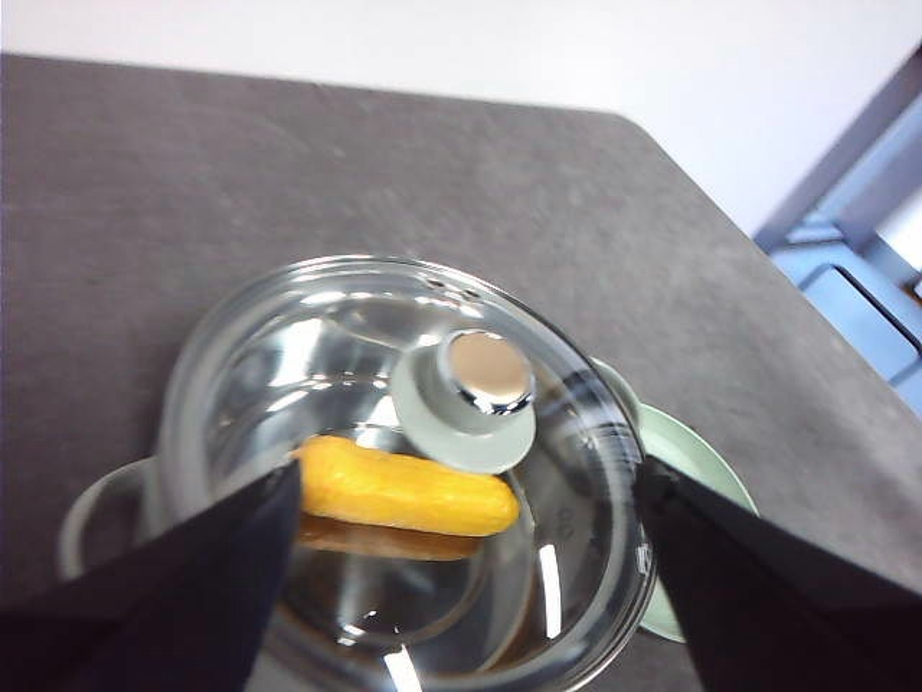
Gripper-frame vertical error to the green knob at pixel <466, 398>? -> down: 4.0 cm
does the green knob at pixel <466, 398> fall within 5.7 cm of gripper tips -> no
